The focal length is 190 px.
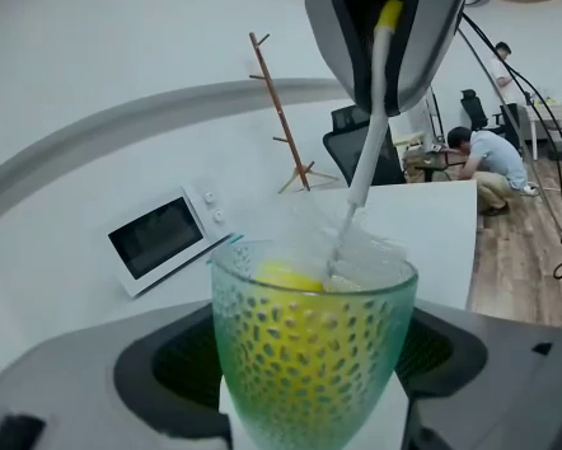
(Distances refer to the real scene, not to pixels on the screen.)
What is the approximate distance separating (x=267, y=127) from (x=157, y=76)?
0.74 m

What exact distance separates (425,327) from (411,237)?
0.30m

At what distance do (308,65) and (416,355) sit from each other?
1751mm

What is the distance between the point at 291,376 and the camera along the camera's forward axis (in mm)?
82

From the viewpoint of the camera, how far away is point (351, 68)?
0.07m

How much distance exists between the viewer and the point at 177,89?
76.8 cm

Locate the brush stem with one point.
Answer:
(364, 164)

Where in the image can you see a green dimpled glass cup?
[313,365]

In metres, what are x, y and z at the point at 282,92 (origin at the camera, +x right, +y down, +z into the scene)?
(-0.007, -1.002, 1.259)

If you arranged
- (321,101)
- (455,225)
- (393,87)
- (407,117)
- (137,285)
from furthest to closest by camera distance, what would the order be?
1. (407,117)
2. (321,101)
3. (137,285)
4. (455,225)
5. (393,87)

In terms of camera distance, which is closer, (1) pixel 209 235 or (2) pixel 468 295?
(2) pixel 468 295

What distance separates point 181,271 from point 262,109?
44.35 inches

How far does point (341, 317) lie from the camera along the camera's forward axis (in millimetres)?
73

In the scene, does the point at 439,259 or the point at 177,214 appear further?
the point at 177,214

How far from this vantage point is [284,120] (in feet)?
3.21

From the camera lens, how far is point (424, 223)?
335mm

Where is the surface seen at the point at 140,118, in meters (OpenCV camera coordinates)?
(-0.742, -0.522, 0.804)

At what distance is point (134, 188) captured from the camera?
83.3cm

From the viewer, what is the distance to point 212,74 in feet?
2.79
